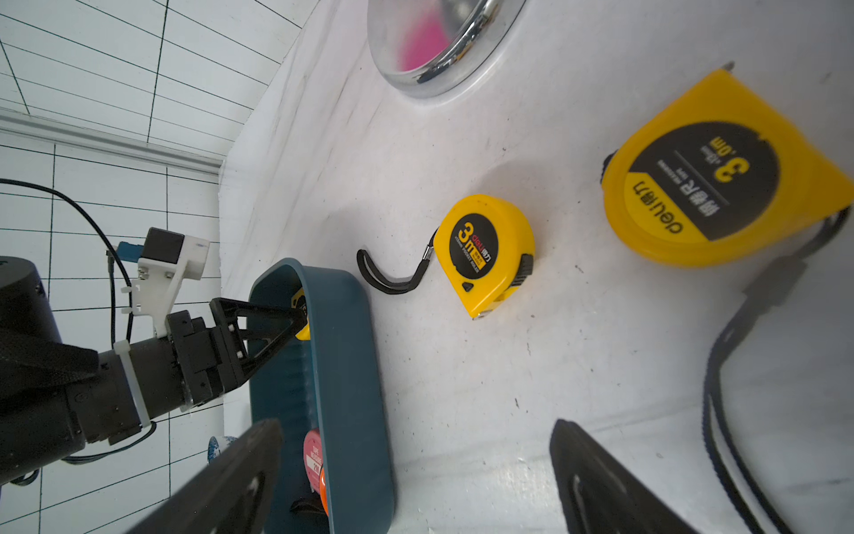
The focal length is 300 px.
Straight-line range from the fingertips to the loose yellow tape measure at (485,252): 3.8 in.
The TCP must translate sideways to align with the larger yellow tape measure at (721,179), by 4.0 in to the right.
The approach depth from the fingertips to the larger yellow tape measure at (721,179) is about 1.6 in.
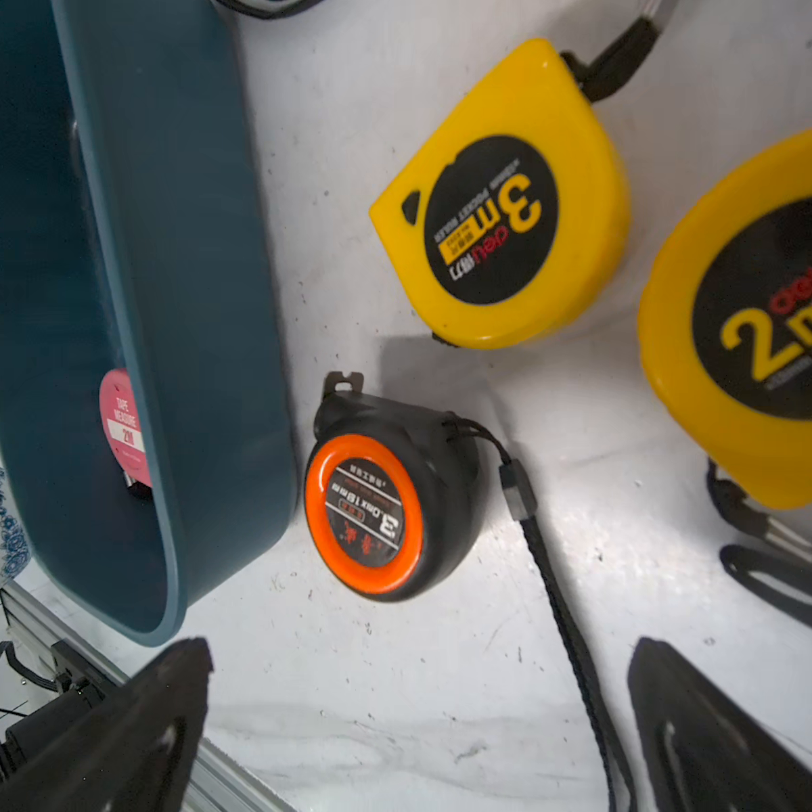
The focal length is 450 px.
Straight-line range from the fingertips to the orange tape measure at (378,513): 1.7 in.
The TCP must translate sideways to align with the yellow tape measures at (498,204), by 0.7 in to the right.
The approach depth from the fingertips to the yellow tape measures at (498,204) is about 2.0 in.
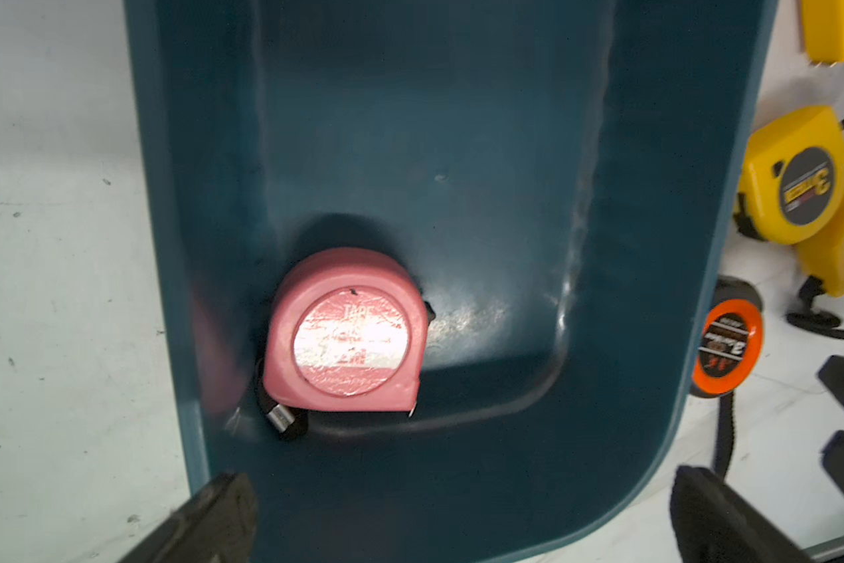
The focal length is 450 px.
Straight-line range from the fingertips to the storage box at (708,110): 5.2 in.
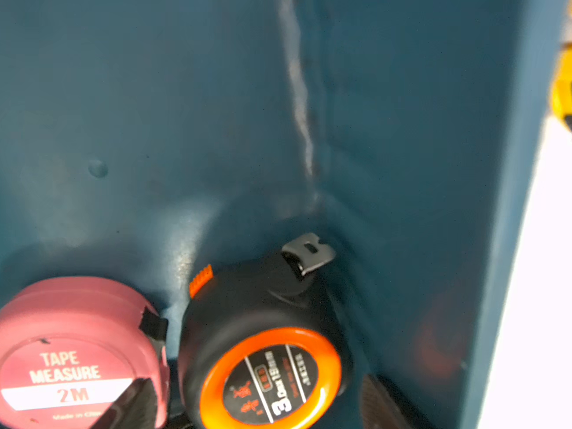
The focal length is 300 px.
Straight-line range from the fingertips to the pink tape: 2.4 in.
